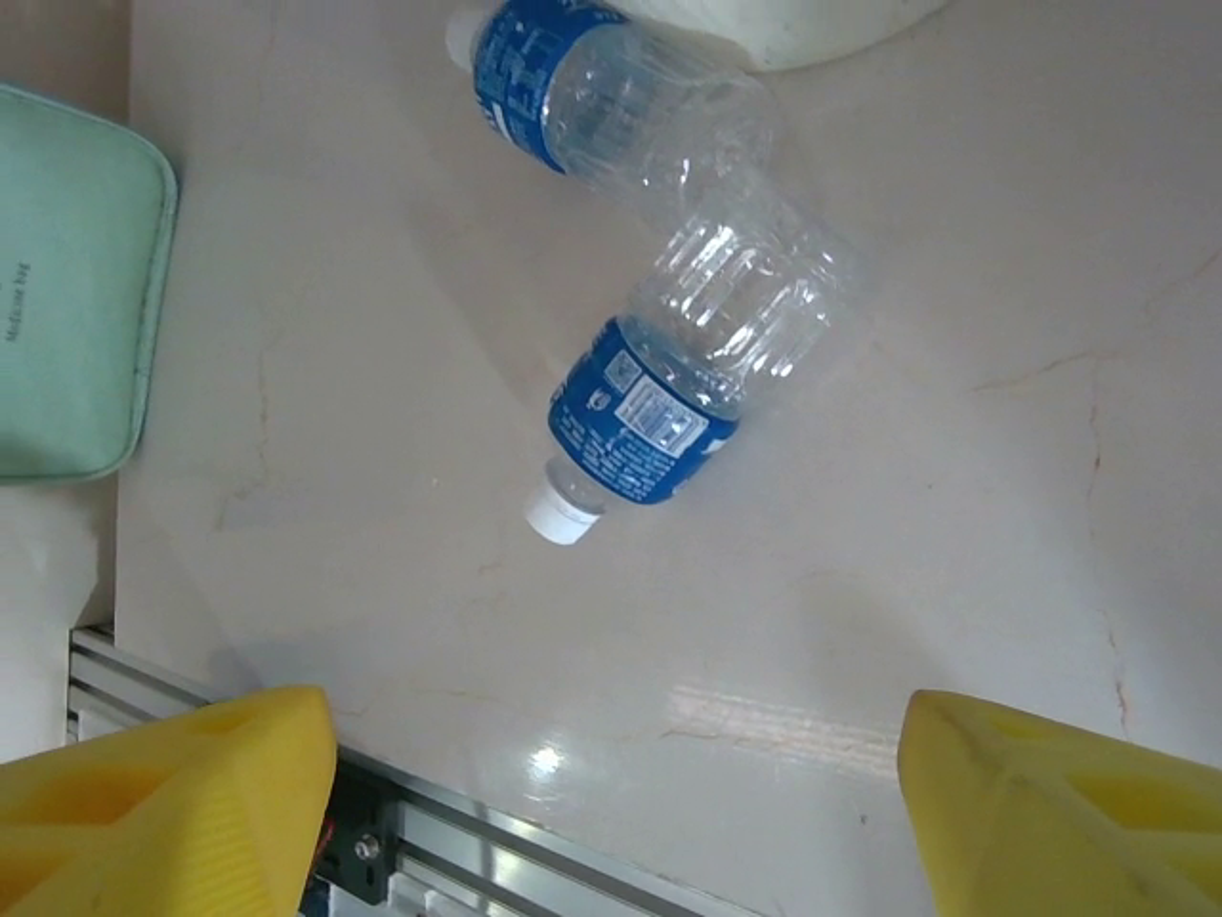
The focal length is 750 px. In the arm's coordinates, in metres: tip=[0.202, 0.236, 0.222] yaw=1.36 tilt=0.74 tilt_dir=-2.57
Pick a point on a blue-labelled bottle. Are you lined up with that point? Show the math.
Blue-labelled bottle: at (753, 277)
Where the gripper would land if lowered straight down: (930, 567)
Error right in the image ≈ -0.043 m
Error up in the image ≈ 0.097 m
Image right, in the arm's axes = (cos(yaw), sin(yaw)) = (cos(1.36), sin(1.36)) = (0.209, 0.978)
Image up, in the arm's axes = (-sin(yaw), cos(yaw)) = (-0.978, 0.209)
Move = error right · image right + error up · image up = -0.043 · (0.209, 0.978) + 0.097 · (-0.978, 0.209) = (-0.104, -0.022) m
Goal = tip + move = (0.202, 0.236) + (-0.104, -0.022) = (0.098, 0.214) m
Length of the move = √((-0.104)² + (-0.022)²) = 0.106 m
Lined up (within 0.02 m)? 0.106 ≥ 0.02, so no
